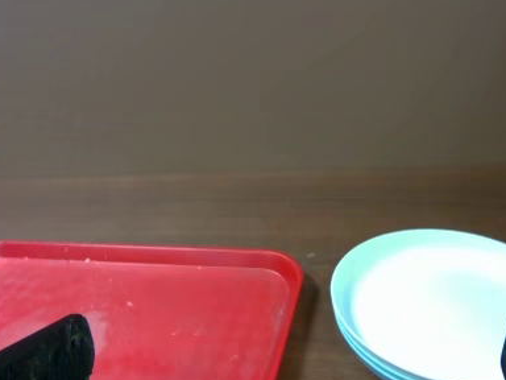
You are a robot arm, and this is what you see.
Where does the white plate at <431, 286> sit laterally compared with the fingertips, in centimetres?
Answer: My estimate is 11 centimetres to the right.
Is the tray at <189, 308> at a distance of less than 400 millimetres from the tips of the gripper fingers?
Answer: Yes.
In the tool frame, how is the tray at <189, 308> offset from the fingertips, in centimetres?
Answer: The gripper should go 10 centimetres to the left, 19 centimetres down and 23 centimetres forward.
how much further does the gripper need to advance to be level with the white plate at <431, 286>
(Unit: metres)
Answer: 0.23 metres along the approach axis.
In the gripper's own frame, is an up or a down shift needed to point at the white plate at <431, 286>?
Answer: Shift down.
